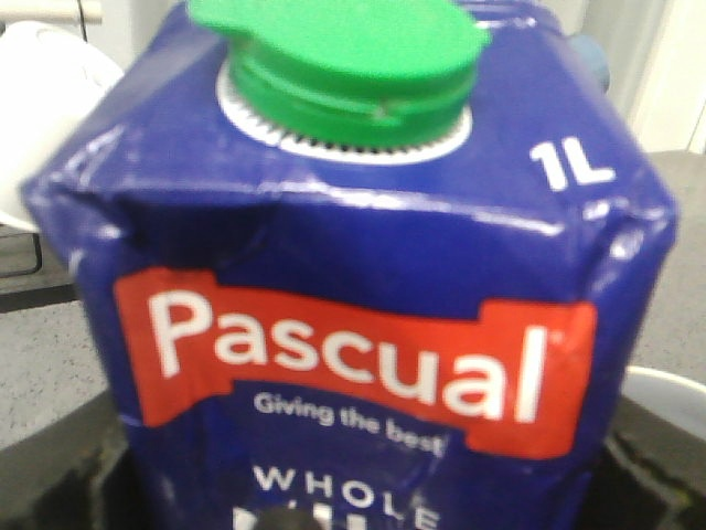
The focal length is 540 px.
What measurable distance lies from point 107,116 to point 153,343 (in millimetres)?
26

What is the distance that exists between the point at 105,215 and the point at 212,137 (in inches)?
0.51

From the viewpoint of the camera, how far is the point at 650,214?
0.169ft

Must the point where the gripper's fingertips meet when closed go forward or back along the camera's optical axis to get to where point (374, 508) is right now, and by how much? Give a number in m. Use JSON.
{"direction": "back", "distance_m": 0.045}

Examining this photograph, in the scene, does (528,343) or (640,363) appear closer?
(528,343)

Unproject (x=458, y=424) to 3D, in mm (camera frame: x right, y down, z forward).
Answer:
(12, 20, 62)

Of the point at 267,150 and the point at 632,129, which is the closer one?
the point at 267,150

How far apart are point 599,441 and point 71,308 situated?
1.113ft

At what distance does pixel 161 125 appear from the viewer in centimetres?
5.8

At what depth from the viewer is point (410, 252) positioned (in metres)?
0.052

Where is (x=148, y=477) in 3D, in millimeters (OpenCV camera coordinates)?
(-27, 31, 73)

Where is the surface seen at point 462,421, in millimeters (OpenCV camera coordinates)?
(12, 20, 61)

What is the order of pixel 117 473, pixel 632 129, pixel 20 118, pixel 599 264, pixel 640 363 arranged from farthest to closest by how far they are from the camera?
pixel 632 129
pixel 640 363
pixel 20 118
pixel 117 473
pixel 599 264

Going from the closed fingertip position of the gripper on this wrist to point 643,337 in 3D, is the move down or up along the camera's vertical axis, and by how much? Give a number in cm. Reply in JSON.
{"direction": "down", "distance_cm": 3.7}

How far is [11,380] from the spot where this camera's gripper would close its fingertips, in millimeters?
242

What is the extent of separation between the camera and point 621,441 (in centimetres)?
6.9

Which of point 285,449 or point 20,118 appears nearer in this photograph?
point 285,449

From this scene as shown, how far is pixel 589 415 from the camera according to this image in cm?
6.1

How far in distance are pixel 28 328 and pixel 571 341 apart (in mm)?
338

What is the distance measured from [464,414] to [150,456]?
4.0cm

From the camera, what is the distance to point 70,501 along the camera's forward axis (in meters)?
0.065

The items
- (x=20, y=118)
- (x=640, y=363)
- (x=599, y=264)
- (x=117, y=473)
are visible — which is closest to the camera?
(x=599, y=264)

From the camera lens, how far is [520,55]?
0.070 meters

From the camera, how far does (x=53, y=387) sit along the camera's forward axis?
0.914ft

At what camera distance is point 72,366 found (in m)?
0.294

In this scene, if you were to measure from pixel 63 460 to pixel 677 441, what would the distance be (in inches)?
3.02

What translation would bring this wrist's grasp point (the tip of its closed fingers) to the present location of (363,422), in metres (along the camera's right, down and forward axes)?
(0.002, -0.012, -0.052)
